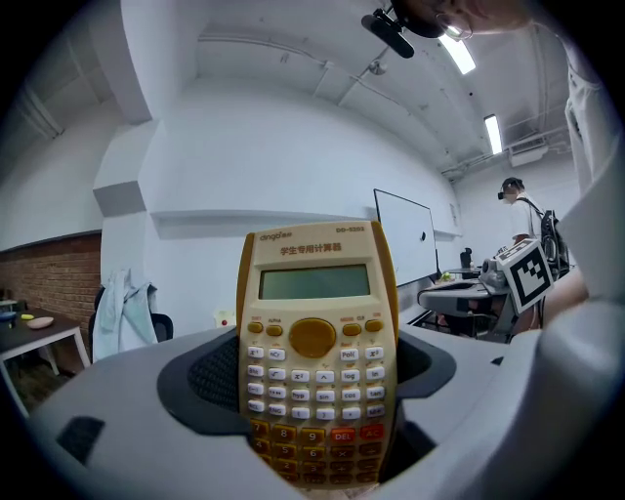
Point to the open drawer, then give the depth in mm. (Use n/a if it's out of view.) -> n/a
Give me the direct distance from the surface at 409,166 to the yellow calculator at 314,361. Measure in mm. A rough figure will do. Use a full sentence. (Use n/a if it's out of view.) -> The Euclidean distance from the surface at 409,166 to the yellow calculator at 314,361 measures 2939 mm.
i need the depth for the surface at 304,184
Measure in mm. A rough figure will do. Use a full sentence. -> The estimated depth of the surface at 304,184 from the camera is 1105 mm.
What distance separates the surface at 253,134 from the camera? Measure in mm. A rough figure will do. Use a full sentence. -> Looking through the camera, the surface at 253,134 is about 953 mm away.
